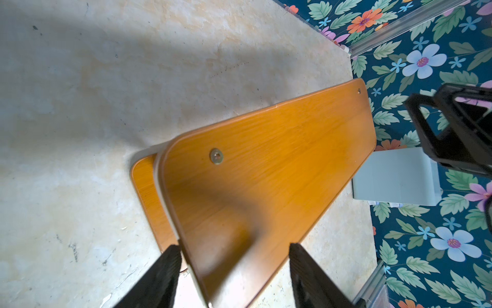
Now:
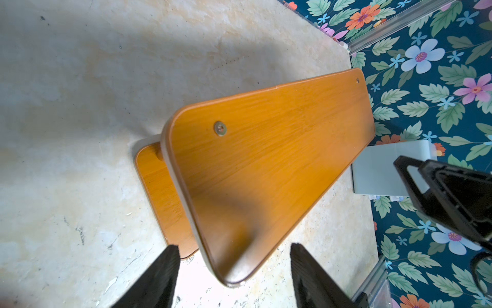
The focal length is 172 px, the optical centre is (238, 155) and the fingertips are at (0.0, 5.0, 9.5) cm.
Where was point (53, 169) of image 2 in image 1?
[45, 185]
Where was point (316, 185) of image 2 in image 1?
[316, 205]
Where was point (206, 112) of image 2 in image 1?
[202, 140]
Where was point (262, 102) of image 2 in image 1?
[261, 123]
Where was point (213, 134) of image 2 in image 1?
[208, 163]
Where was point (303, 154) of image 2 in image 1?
[303, 173]
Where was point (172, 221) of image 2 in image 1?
[168, 234]
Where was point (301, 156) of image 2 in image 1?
[301, 175]
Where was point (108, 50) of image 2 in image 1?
[103, 60]
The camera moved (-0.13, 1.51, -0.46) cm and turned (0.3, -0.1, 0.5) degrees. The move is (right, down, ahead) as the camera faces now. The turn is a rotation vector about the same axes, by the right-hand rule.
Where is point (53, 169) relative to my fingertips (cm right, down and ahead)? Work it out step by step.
Same point in image 1: (45, 185)
Lens distortion: small, but non-square pixels can throw off triangulation
Depth by eye: about 15.9 cm
Right of the camera = (x - centre x) * depth / focal length = (53 - 238) * 15.9 / 172 = -17.1 cm
Down from the camera = (y - centre y) * depth / focal length = (169 - 155) * 15.9 / 172 = 1.3 cm
From the fingertips = (right, down, depth) - fingertips = (-17.1, 1.3, 15.9) - (0.0, 5.0, 9.5) = (-17.1, -3.7, 6.4) cm
Would the fingertips close on that exact spot? no
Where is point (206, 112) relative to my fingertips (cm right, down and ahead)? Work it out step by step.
Same point in image 1: (202, 140)
Lens distortion: small
With the camera's turn undone = (202, 140) rotated by (-0.3, 0.1, -0.5) degrees = (202, 141)
Parallax in y = 141 - 112 = 29 px
Pixels from centre = 141 - 155 = -14 px
Depth = (focal length * move down - pixels from centre * move ahead) / parallax = (172 * 1.51 - (-14) * (-0.46)) / 29 = (259.72 - 6.44) / 29 = 253.28 / 29 = 8.7 cm
Right of the camera: about -1.6 cm
Down from the camera: about -2.0 cm
From the fingertips = (right, down, depth) - fingertips = (-1.6, -2.0, 8.7) - (0.0, 5.0, 9.5) = (-1.6, -7.0, -0.8) cm
Would the fingertips close on that exact spot? no
